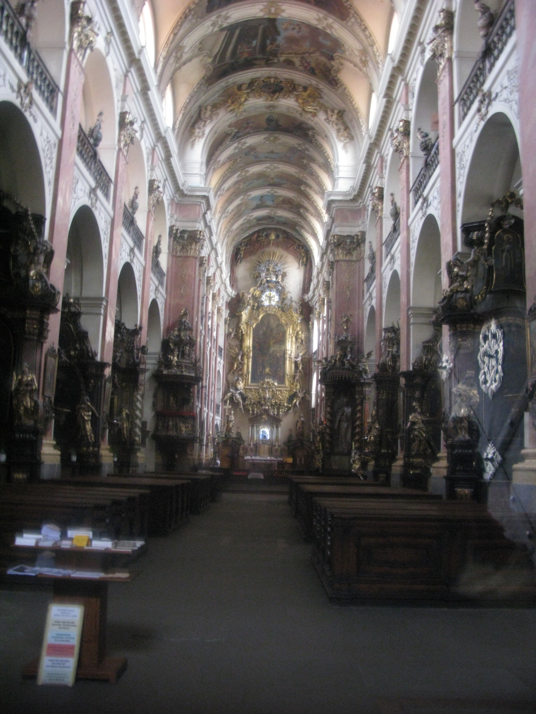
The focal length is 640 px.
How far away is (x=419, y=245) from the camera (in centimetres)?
1429

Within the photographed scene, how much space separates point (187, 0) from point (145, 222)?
20.9 ft

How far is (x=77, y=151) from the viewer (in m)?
12.7

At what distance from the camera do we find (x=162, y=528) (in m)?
10.0

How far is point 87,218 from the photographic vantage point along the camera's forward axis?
14.1 meters

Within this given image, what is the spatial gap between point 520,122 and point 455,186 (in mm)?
3502

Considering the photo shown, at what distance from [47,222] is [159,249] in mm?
11162

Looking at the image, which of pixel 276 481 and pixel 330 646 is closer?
pixel 330 646

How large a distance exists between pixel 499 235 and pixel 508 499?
3978 millimetres

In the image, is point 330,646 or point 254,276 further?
point 254,276

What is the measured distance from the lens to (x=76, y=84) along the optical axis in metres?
11.9

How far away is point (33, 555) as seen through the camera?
576 cm

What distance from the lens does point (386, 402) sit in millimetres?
16938

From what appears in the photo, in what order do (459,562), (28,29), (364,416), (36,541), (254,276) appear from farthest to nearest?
(254,276) > (364,416) > (28,29) > (459,562) > (36,541)

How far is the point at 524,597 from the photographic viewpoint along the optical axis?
5.69 metres

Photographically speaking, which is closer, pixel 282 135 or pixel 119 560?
pixel 119 560

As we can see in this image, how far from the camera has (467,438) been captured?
9.52 m

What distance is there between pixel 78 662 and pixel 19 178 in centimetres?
909

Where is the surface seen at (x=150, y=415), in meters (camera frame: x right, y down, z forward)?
(-4.09, 2.04, 22.11)

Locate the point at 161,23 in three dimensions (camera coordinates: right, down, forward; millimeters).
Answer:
(-3062, -9563, 18234)

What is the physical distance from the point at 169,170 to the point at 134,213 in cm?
468

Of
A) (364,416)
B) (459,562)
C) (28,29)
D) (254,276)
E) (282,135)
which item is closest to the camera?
(459,562)

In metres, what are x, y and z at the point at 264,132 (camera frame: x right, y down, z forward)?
(-0.17, -9.81, 27.77)
